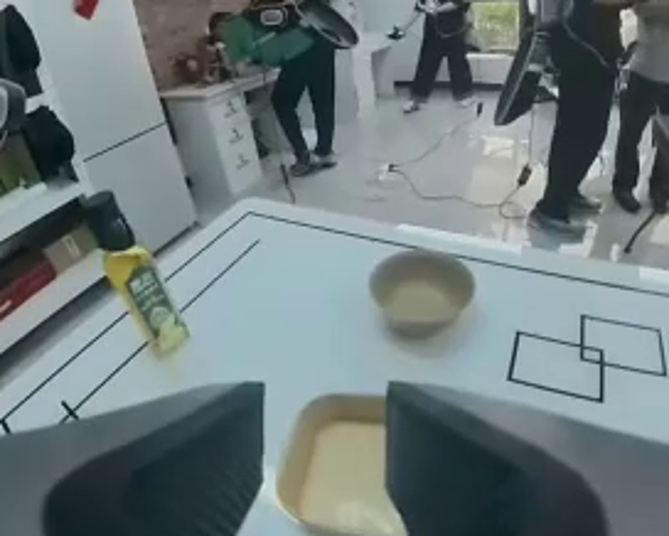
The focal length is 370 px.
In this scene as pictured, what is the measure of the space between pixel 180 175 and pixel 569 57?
2029 millimetres

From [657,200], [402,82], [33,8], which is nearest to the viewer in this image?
[33,8]

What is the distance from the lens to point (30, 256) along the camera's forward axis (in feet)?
5.398

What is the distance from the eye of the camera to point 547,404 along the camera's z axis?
1.066 feet

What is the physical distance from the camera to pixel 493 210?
194.2 centimetres

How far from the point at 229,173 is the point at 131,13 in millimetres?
1210

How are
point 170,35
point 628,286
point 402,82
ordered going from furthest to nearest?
1. point 402,82
2. point 170,35
3. point 628,286

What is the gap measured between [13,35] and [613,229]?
2842 mm

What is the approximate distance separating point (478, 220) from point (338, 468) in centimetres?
180.8

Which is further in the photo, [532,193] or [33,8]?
[532,193]

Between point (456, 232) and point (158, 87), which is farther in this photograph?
point (158, 87)

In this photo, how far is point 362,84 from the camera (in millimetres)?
3411

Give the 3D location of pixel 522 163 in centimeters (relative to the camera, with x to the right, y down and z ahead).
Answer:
(129.0, -67.7, 230.6)

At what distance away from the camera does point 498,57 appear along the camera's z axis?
3.491 metres

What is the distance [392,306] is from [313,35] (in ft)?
7.150

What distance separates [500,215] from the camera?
190.2 cm

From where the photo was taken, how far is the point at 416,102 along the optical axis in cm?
347.2

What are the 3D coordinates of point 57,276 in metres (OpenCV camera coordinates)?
(-1.415, 0.090, 1.652)

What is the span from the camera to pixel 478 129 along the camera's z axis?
289.2 cm

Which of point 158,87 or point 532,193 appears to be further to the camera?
point 158,87

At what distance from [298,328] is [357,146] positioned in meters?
2.679

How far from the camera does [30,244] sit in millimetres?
1687

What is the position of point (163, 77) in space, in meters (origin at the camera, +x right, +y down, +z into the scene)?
(-1.251, -1.353, 2.301)
